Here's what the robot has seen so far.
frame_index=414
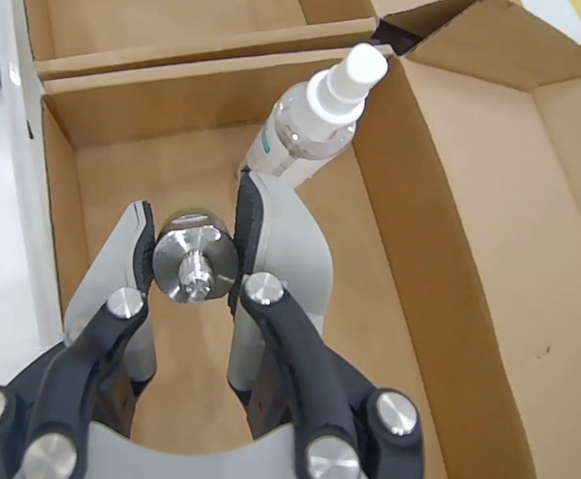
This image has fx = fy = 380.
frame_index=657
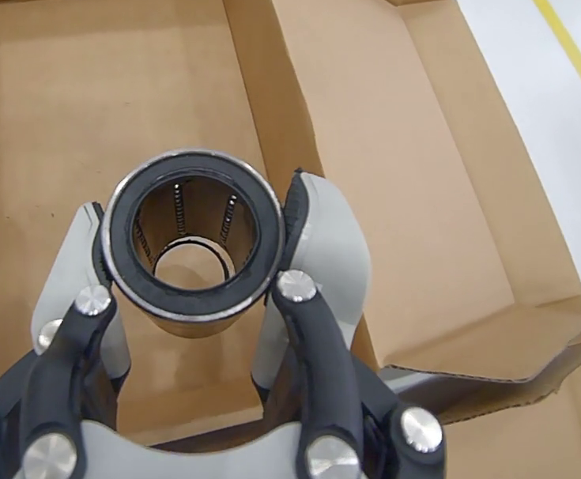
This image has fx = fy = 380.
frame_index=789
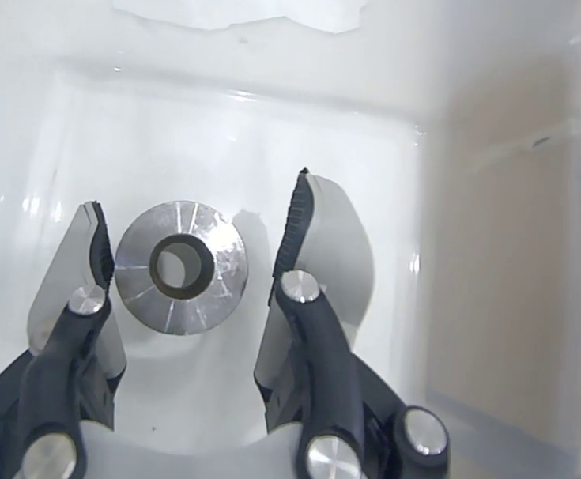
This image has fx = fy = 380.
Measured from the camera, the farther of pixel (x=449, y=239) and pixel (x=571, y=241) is pixel (x=449, y=239).
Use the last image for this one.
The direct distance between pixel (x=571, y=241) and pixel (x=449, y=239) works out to 5.1 centimetres.
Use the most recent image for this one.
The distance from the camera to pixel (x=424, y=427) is 7.8 centimetres.
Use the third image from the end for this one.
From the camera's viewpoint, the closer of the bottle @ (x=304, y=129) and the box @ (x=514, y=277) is the bottle.
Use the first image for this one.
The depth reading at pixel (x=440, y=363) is 26.7 centimetres.
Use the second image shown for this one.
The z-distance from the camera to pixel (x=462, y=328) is 26.8 centimetres.
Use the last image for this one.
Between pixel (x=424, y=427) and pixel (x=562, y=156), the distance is 9.6 centimetres.
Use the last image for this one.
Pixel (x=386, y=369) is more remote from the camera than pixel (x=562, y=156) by 5.0 centimetres.
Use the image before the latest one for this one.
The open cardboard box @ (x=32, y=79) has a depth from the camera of 23.4 centimetres.
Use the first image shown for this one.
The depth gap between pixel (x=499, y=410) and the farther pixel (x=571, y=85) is 13.7 centimetres.
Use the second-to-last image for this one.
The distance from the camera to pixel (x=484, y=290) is 32.2 centimetres.
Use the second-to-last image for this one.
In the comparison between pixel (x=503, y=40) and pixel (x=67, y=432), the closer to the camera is pixel (x=67, y=432).
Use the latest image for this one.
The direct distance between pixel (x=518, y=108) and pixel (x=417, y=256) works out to 7.0 centimetres.
